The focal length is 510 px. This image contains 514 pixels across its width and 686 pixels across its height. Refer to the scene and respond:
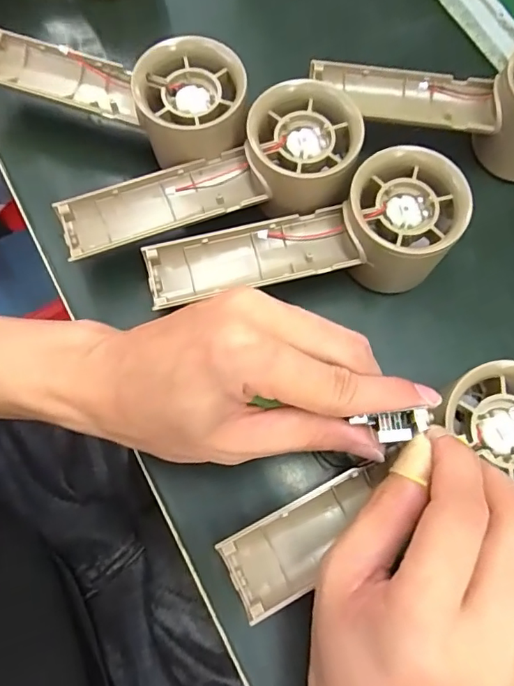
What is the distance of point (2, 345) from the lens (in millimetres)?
230

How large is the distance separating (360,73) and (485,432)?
208 mm

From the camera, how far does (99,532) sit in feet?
1.255

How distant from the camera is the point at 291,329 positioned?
187 mm

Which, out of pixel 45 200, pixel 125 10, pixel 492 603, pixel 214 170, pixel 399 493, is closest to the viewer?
pixel 492 603

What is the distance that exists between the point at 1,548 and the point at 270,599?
0.200 meters

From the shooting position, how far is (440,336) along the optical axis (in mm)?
279

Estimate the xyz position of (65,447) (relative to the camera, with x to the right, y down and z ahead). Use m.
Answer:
(-0.151, 0.082, 0.419)

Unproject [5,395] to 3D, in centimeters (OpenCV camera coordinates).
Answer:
(-10.4, 2.1, 22.1)

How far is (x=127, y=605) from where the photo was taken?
37.4 centimetres

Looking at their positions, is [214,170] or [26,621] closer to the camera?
[214,170]

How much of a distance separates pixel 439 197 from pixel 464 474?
13.7 centimetres

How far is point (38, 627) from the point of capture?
1.055ft

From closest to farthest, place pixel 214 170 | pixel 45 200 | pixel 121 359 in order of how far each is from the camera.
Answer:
pixel 121 359 → pixel 214 170 → pixel 45 200

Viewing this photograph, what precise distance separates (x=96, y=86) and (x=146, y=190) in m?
0.077

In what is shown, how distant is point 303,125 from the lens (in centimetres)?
25.6

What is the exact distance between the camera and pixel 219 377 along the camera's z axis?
0.176 meters

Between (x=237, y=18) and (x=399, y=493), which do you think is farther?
(x=237, y=18)

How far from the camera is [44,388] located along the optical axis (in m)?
0.215

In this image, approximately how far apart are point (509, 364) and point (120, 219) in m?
0.201

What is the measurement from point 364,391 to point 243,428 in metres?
0.048

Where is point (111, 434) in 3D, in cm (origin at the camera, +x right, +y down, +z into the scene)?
(-5.8, 3.6, 21.0)

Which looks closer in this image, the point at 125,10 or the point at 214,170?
the point at 214,170
